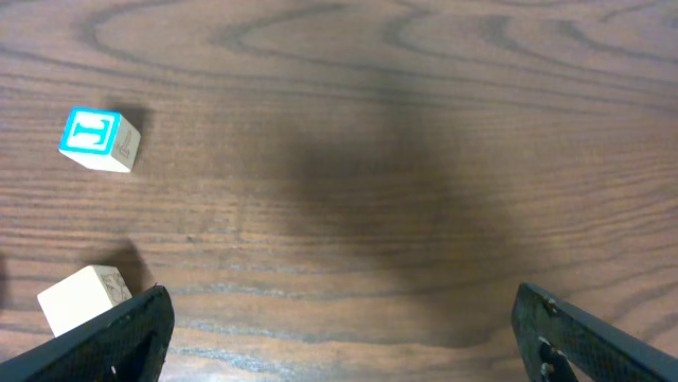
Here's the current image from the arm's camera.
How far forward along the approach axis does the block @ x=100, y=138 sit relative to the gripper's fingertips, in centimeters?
13.2 centimeters.
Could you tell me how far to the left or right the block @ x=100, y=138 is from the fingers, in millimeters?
Left by 147 millimeters.
